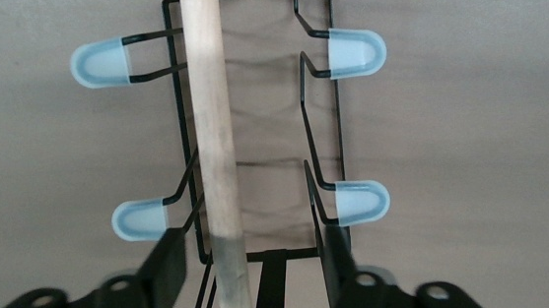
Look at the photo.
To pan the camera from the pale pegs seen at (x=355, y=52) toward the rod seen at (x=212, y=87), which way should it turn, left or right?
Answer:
Left
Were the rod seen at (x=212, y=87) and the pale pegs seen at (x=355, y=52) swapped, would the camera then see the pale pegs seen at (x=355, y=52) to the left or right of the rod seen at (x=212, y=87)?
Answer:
Left
